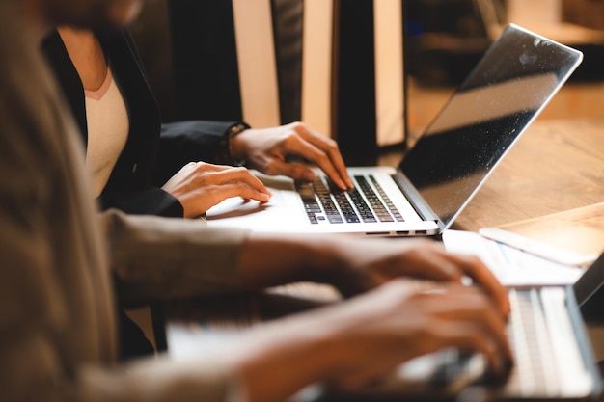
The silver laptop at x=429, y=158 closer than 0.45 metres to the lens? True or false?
false

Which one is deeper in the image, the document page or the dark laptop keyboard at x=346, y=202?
dark laptop keyboard

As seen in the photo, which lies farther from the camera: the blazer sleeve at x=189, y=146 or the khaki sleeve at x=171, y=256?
blazer sleeve

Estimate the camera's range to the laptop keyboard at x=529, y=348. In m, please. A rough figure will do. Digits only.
0.73

